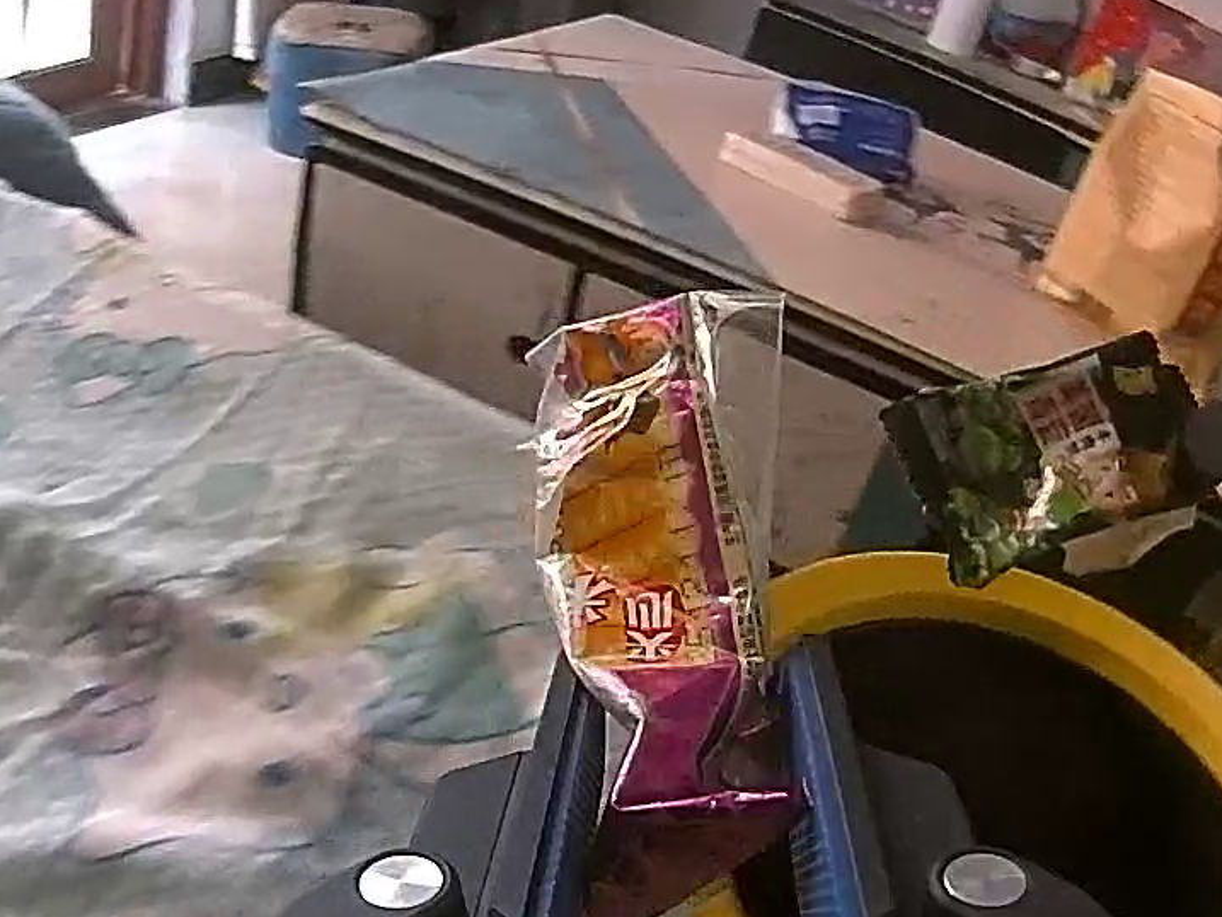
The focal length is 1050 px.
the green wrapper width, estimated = 4.8 centimeters
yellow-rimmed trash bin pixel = x=1084, y=774
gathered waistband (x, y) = gathered waistband not visible
